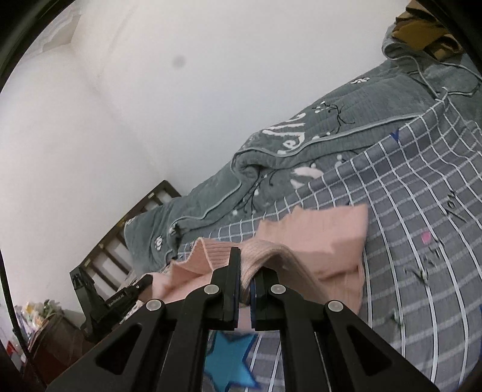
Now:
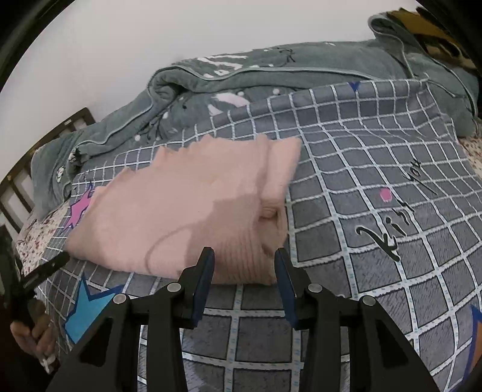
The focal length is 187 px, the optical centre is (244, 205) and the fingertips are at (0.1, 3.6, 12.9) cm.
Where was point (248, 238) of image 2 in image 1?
[338, 289]
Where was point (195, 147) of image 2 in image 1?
[290, 219]
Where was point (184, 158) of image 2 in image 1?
[284, 229]
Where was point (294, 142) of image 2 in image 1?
[363, 208]
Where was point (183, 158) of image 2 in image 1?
[283, 228]
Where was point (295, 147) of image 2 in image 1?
[364, 212]
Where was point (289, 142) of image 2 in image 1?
[360, 209]
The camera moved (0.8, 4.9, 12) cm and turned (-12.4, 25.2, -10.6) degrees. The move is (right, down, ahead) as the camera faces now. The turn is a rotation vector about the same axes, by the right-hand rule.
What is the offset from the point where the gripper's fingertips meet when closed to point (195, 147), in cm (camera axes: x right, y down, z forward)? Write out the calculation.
Same point in image 1: (290, 219)
Lens distortion: too large to triangulate
Depth ≈ 33.4 cm
Right of the camera ≈ -9.4 cm
Down from the camera ≈ -11.0 cm
Offset = (right, down, depth) - fingertips = (-9.4, -11.0, 33.4) - (0.1, 3.6, 12.9) = (-9.5, -14.6, 20.5) cm
Would the fingertips close on that exact spot? no
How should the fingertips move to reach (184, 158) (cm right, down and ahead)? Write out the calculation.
Same point in image 1: (284, 229)
Lens distortion: too large to triangulate
Depth ≈ 31.2 cm
Right of the camera ≈ -10.7 cm
Down from the camera ≈ -8.4 cm
Offset = (right, down, depth) - fingertips = (-10.7, -8.4, 31.2) - (0.1, 3.6, 12.9) = (-10.8, -12.0, 18.3) cm
Would the fingertips close on that exact spot? no
